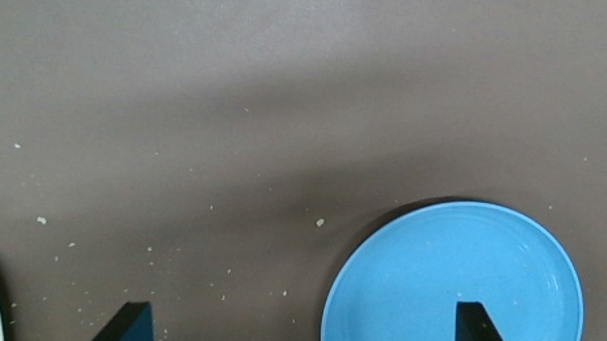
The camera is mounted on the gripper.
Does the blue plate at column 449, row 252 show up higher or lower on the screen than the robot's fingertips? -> Higher.
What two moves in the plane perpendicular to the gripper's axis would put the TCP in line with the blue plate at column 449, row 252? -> 9.4 cm right, 5.8 cm down.
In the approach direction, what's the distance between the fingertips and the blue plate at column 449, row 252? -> 21.8 cm.
